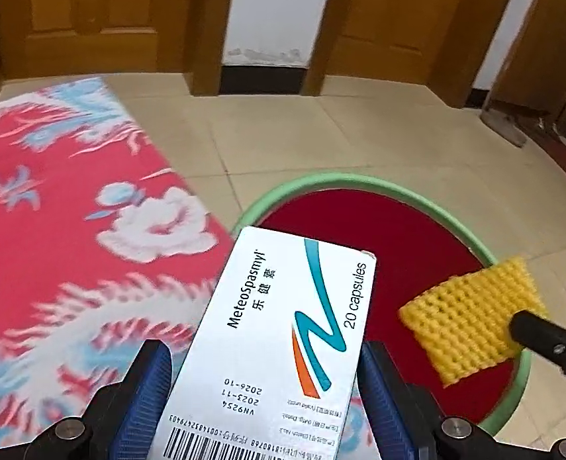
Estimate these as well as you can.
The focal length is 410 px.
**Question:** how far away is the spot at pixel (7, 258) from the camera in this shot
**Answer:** Depth: 204 millimetres.

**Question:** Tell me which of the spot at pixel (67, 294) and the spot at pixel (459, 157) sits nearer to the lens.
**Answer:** The spot at pixel (67, 294) sits closer.

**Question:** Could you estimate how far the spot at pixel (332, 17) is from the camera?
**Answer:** Around 1415 millimetres.

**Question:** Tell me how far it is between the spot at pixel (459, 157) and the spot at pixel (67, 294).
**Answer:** Roughly 1667 millimetres in a straight line.

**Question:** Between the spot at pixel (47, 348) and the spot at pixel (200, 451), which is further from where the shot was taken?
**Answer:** The spot at pixel (47, 348) sits farther back.

